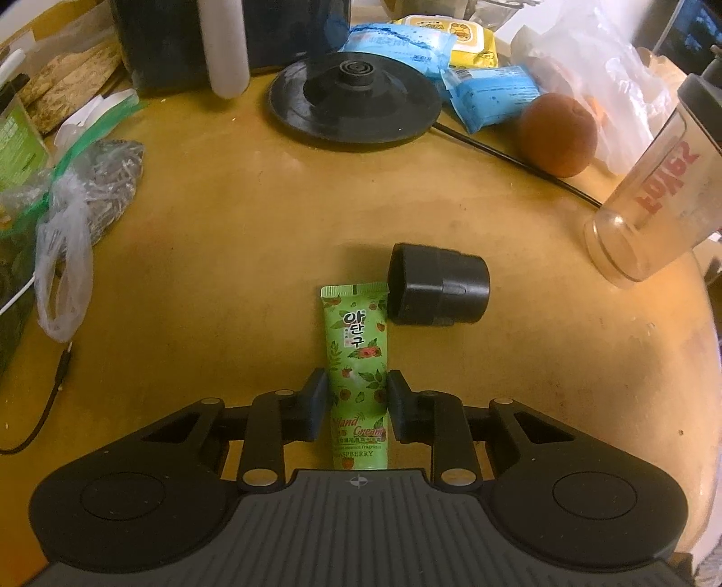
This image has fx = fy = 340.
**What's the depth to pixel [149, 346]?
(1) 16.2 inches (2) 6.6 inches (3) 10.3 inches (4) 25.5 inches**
2

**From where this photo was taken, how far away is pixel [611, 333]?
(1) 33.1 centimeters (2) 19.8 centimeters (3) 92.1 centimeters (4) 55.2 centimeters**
2

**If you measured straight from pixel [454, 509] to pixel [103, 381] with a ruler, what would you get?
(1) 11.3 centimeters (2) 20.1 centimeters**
2

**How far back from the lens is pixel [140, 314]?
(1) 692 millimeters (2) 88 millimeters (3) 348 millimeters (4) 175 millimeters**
4

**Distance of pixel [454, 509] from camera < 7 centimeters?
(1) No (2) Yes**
2

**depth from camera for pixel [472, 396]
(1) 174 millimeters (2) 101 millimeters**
1

